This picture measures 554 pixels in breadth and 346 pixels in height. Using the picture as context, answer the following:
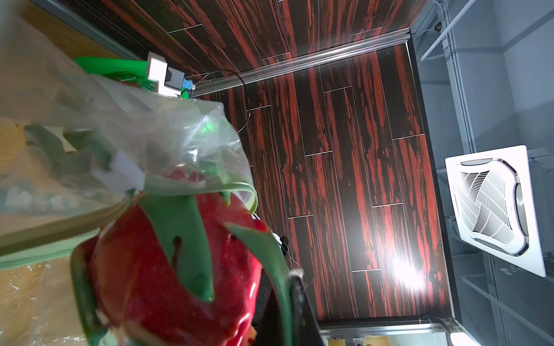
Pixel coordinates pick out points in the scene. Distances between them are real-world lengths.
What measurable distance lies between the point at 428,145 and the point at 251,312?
87.8 cm

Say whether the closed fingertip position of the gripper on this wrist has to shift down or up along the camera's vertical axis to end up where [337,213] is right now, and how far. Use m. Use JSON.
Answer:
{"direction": "down", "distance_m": 0.094}

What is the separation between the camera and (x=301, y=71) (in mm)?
814

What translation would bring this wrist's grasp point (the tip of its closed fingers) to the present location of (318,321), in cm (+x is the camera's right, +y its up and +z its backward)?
(14.1, -50.3, -68.7)

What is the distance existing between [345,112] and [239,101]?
45.2 centimetres

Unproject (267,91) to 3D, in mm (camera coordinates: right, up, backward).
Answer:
(-67, 338, -833)

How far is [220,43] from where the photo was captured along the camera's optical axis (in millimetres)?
639

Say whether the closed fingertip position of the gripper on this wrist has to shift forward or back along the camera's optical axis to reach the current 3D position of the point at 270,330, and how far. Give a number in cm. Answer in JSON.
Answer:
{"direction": "back", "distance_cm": 3.1}

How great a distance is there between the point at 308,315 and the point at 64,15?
76.0 cm

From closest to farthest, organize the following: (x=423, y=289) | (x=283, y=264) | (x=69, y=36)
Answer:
1. (x=283, y=264)
2. (x=69, y=36)
3. (x=423, y=289)

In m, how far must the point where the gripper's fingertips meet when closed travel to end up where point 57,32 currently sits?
0.701

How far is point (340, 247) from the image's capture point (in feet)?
2.555

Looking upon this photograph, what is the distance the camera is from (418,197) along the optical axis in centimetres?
74.0

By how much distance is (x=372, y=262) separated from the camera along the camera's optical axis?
29.98 inches

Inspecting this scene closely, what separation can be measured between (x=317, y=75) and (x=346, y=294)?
0.841 metres

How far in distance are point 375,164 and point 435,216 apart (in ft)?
0.923

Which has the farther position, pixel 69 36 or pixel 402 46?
pixel 402 46

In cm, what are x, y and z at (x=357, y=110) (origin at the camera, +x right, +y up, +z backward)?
(29.7, 24.2, -77.8)

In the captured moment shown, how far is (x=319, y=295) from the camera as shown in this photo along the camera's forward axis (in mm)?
789

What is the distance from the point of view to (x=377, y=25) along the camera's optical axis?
682 millimetres

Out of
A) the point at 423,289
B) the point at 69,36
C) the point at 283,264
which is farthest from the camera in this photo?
the point at 423,289

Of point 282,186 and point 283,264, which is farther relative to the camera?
point 282,186

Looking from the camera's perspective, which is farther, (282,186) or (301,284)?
(282,186)

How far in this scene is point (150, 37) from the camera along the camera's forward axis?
581mm

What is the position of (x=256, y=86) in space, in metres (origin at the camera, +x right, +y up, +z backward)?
(-0.117, 0.362, -0.841)

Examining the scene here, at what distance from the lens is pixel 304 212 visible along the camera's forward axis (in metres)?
0.802

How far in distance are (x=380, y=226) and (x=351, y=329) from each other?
0.384m
